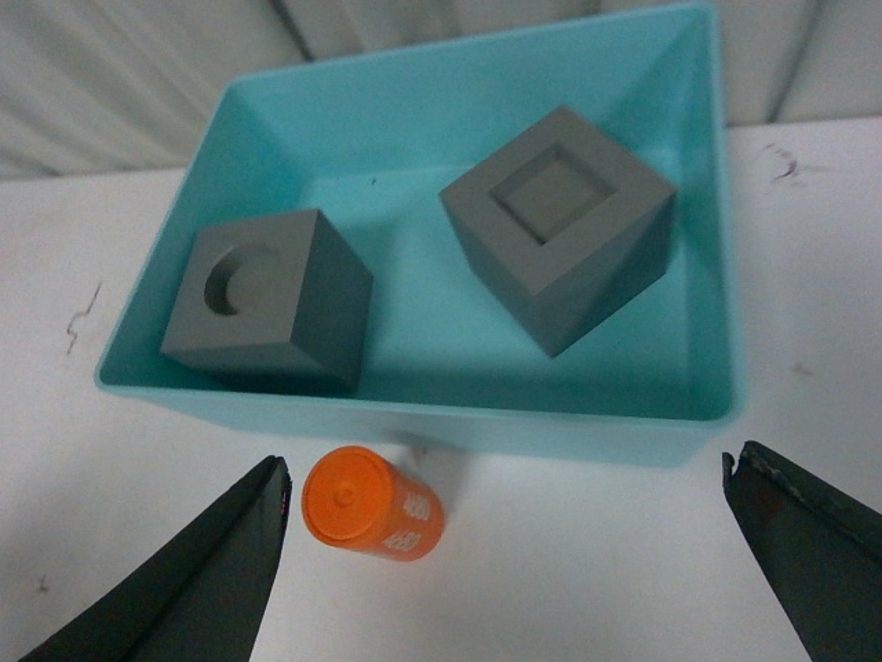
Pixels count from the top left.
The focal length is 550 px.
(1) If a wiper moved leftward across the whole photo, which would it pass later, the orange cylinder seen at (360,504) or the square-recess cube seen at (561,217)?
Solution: the orange cylinder
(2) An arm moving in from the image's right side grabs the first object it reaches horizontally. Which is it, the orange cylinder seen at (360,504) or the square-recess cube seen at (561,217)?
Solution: the square-recess cube
